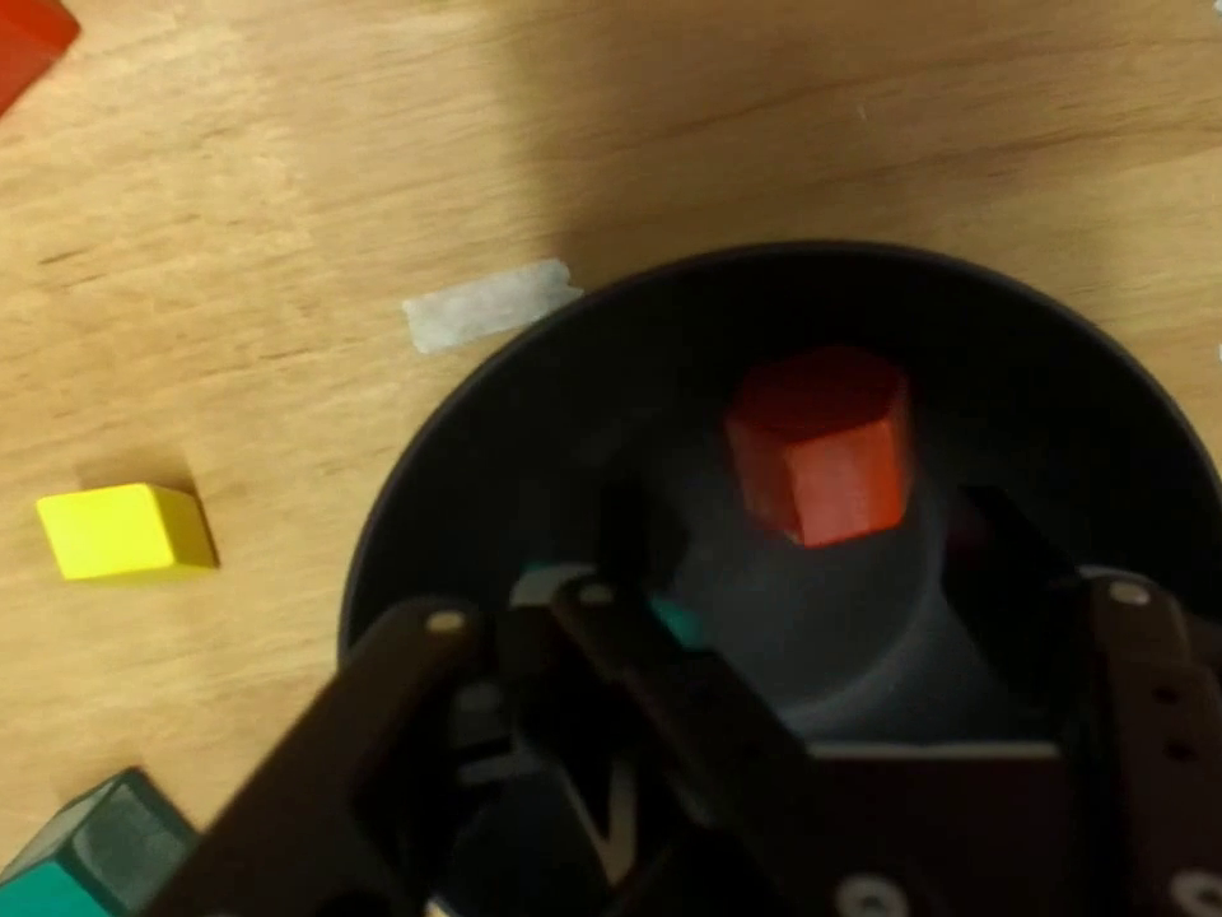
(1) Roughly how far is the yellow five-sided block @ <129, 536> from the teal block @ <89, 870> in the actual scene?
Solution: 0.086 m
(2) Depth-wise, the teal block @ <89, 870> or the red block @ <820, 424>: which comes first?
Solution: the red block
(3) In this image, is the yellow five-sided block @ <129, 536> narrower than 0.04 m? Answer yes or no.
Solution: yes
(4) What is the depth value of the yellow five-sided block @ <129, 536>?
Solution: 0.216 m
